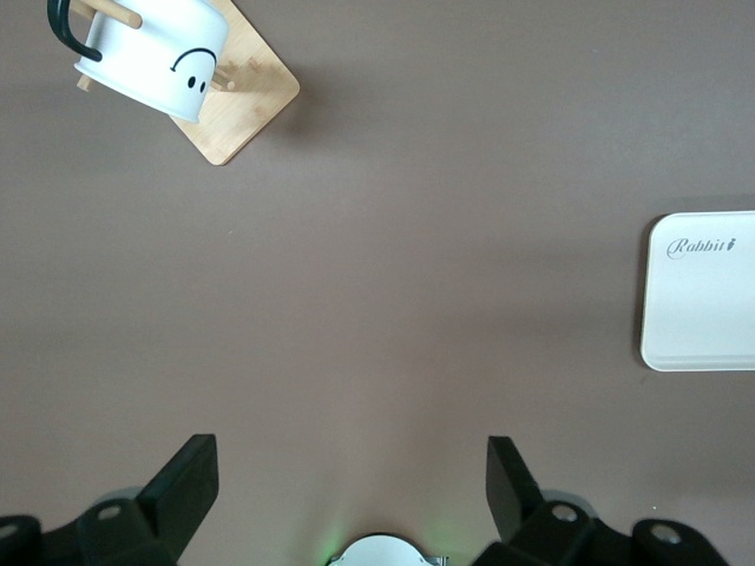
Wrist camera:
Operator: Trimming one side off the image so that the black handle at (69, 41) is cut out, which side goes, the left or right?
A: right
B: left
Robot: B
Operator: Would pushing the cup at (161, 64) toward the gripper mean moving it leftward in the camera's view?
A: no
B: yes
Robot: A
